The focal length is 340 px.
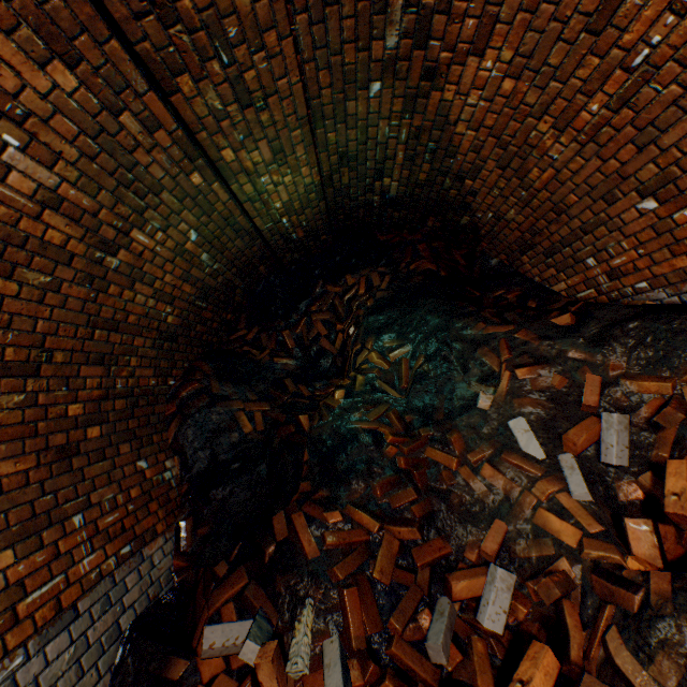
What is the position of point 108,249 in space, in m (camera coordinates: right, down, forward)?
(-1.71, -0.68, 2.50)

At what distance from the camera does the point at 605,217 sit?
2.76 metres

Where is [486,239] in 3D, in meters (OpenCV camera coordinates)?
(1.78, -1.28, 4.26)

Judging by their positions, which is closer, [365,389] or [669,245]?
[669,245]

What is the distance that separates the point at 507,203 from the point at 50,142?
3.63m

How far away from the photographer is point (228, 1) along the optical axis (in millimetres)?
1693

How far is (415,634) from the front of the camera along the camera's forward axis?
76.7 inches

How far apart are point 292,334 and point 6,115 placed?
3.48 metres

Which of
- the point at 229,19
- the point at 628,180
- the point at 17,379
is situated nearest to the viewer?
the point at 229,19

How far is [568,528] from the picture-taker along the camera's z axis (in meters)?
1.98

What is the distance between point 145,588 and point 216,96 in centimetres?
345

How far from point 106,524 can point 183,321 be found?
6.67 ft

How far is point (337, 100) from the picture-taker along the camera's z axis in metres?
2.67

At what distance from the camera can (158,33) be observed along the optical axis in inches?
66.2

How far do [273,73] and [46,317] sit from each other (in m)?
2.11

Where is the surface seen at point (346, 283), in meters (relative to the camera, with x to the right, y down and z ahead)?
(0.04, -0.84, 4.83)

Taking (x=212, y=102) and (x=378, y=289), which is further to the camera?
(x=378, y=289)

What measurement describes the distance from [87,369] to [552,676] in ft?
11.1

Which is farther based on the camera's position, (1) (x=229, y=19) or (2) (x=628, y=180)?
(2) (x=628, y=180)

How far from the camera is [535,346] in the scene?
8.71 feet

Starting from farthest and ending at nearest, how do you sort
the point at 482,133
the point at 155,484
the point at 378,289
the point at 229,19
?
1. the point at 378,289
2. the point at 155,484
3. the point at 482,133
4. the point at 229,19

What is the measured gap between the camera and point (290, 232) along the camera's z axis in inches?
165

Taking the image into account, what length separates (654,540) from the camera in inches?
70.4
